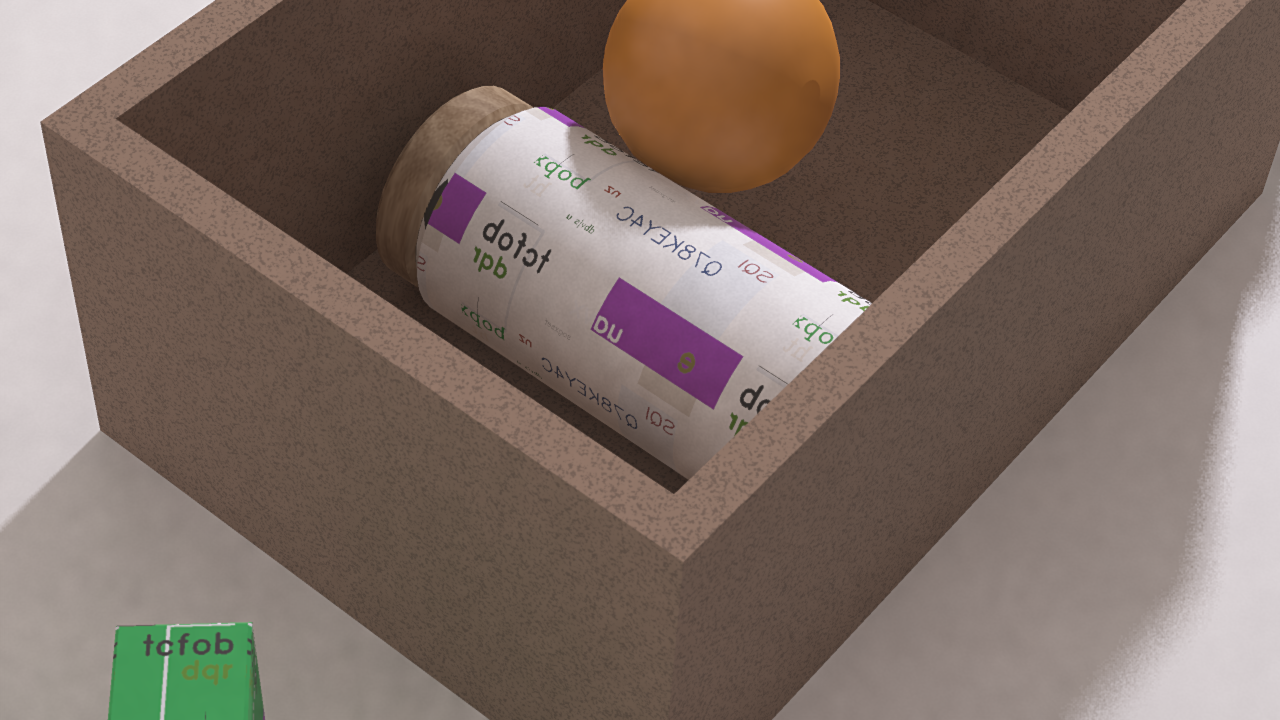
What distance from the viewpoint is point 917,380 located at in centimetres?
59.8

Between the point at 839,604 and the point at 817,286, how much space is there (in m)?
0.083

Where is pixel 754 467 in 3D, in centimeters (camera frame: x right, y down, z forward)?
(2.5, 2.4, 55.0)

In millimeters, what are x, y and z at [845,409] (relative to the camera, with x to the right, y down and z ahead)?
(46, 11, 567)

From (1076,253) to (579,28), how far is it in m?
0.196

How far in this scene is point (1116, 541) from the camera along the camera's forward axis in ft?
2.268

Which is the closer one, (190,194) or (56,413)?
(190,194)

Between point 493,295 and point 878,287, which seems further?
point 878,287

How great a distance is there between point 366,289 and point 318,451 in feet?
0.187

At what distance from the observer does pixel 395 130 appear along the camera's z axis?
2.359 ft

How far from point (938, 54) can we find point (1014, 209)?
8.50 inches

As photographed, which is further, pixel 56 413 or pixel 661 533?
pixel 56 413

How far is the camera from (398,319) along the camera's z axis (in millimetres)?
574

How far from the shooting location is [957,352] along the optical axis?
0.612 metres

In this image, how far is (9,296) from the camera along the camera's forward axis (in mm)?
732

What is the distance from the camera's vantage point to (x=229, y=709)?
0.541 metres

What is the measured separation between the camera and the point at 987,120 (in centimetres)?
79.2

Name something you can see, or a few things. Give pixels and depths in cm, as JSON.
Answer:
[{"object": "jar", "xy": [602, 275], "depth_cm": 66.1}]
